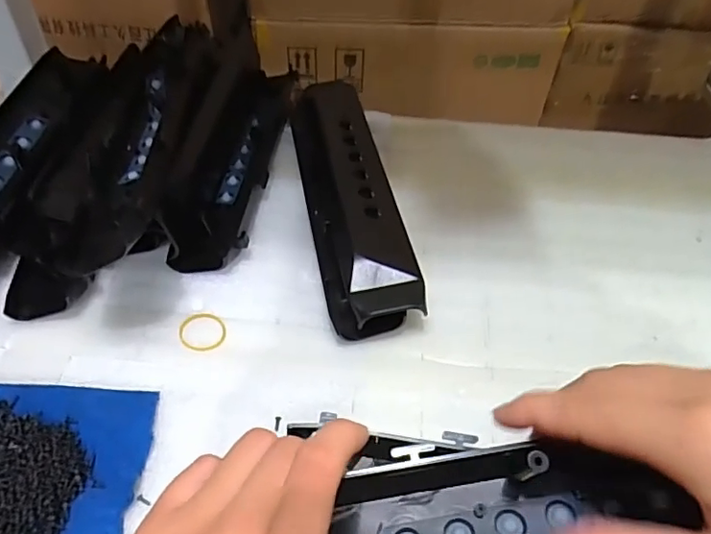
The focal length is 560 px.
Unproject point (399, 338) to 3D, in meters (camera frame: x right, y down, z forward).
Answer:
(0.029, 0.047, 0.370)

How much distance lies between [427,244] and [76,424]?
0.264 metres

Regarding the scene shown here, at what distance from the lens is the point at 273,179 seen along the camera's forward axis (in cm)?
47.4

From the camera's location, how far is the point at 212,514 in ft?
0.651

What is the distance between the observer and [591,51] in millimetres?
1020

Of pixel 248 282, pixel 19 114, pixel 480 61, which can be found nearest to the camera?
pixel 248 282

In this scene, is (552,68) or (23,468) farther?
(552,68)

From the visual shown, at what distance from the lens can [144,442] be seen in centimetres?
31.2

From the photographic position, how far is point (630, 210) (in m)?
0.462

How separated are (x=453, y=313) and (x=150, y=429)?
20.5 centimetres

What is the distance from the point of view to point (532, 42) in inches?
38.97

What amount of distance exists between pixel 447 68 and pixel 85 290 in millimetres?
799

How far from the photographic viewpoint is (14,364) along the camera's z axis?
0.346 meters

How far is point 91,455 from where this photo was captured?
0.996 feet

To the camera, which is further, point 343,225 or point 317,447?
point 343,225

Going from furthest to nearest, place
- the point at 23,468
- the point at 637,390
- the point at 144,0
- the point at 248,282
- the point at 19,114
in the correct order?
1. the point at 144,0
2. the point at 19,114
3. the point at 248,282
4. the point at 23,468
5. the point at 637,390

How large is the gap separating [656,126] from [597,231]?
0.823m

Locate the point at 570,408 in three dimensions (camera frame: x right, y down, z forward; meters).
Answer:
(0.080, 0.052, 0.207)

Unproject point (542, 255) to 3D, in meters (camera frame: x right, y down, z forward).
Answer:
(0.140, -0.008, 0.418)

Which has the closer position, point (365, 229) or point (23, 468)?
point (23, 468)

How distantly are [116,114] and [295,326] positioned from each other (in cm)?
20.0

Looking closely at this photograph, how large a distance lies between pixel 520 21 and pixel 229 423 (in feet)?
2.931

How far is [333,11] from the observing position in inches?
37.28
